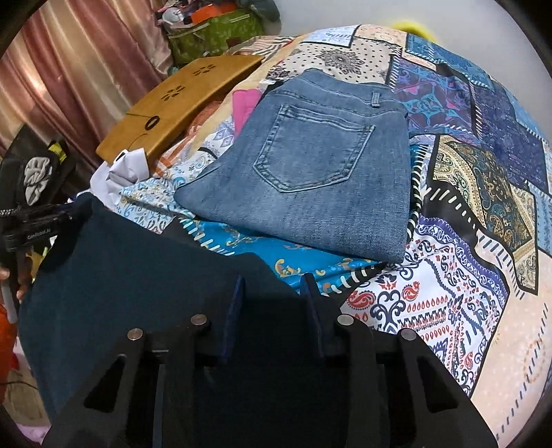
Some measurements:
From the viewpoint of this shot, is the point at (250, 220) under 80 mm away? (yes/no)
no

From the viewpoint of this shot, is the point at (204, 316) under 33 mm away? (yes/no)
no

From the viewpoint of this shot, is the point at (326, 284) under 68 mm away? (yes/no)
no

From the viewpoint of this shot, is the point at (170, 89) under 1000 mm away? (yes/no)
yes

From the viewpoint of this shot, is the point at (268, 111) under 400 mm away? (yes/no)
yes

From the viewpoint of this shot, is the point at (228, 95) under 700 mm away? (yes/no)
yes

